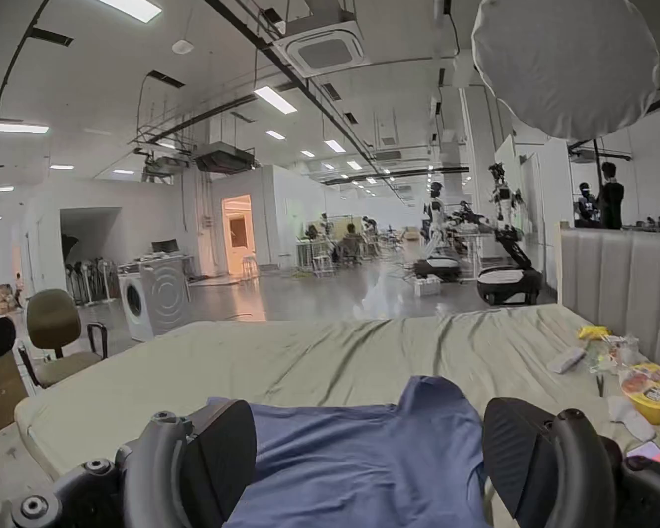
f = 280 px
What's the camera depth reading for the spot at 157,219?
7.20 metres.

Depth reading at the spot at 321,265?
6.45 metres.

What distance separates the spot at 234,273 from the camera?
7.95 metres.

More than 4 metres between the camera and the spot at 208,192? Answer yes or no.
Yes.

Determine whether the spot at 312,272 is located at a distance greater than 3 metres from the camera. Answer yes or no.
Yes.

